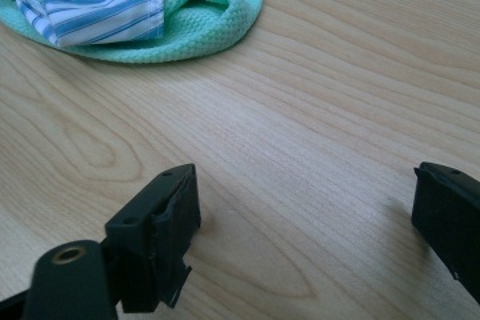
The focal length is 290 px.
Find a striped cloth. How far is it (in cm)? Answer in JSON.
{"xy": [74, 23], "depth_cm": 12.2}
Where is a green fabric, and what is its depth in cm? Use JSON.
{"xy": [206, 24], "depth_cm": 14.4}
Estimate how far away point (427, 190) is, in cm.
8.1
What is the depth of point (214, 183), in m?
0.110
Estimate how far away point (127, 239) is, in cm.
5.8
